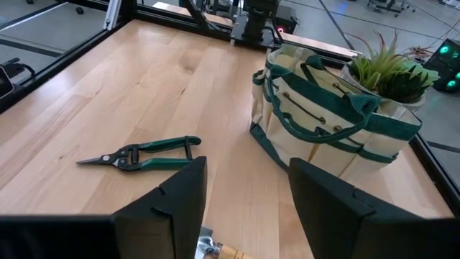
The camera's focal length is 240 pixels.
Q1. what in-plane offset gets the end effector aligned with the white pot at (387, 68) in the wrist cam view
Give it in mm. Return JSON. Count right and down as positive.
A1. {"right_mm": 219, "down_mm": -20}

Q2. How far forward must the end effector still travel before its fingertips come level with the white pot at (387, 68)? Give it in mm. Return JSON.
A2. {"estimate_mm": 251}

